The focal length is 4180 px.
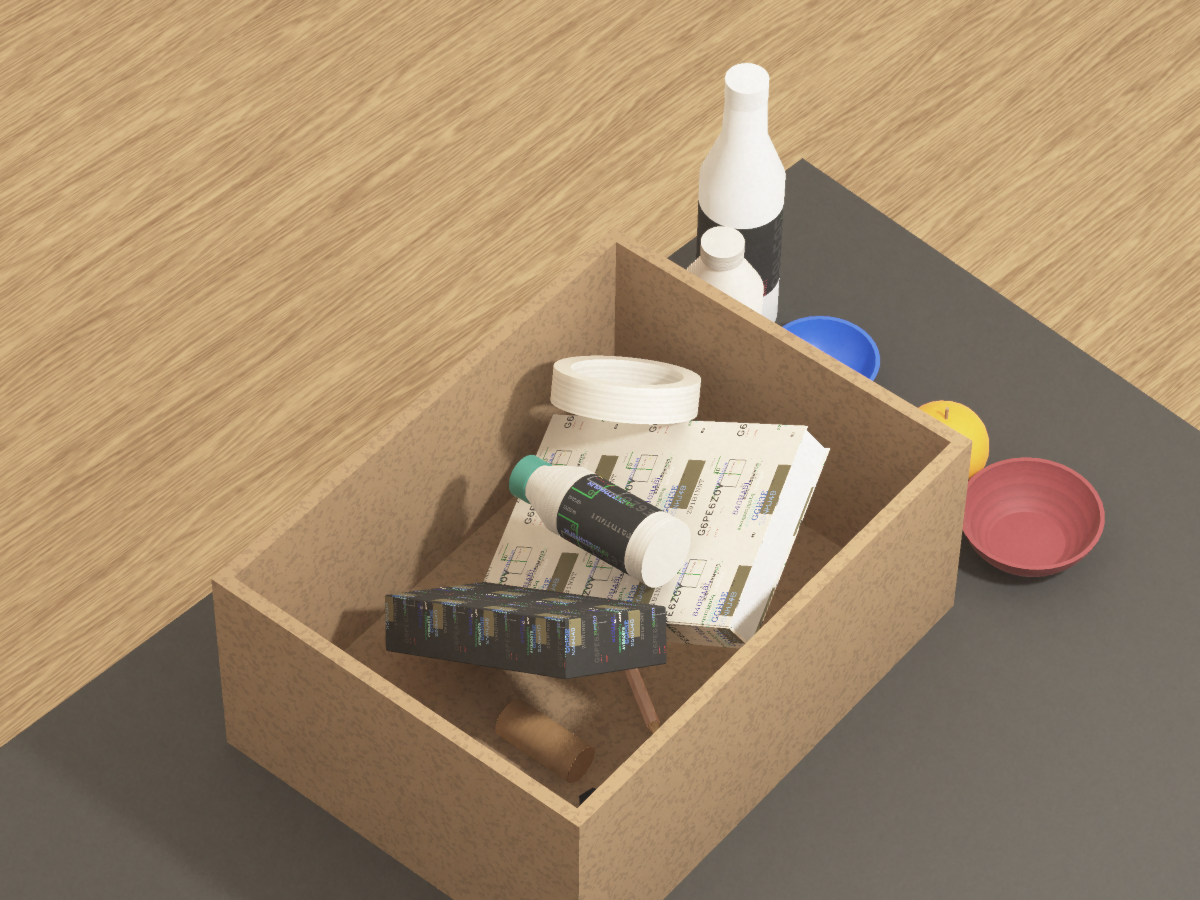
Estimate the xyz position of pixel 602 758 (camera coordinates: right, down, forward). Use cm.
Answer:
(0.2, 20.3, 274.6)

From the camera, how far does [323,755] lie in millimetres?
2673

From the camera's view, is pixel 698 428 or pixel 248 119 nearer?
pixel 698 428

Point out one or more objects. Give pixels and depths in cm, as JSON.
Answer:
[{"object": "bottle", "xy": [603, 519], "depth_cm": 269.1}, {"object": "box", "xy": [526, 629], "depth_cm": 264.0}]

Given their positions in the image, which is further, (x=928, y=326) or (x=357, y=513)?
(x=928, y=326)

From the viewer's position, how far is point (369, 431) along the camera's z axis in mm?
4133

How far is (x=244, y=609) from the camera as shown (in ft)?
8.604

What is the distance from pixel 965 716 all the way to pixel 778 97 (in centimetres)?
176.2

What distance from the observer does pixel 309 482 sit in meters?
4.089

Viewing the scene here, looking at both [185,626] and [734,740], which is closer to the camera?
[734,740]

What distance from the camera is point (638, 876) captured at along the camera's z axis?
2.621m

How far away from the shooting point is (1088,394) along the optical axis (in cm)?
296.4

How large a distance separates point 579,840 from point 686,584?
0.803 ft

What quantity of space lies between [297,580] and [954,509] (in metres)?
0.433

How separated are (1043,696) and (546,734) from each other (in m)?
0.337

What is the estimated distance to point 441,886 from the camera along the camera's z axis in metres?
2.675

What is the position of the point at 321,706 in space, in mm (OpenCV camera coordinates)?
(-175, 162, 2633)

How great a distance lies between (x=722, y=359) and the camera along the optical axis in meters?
2.823
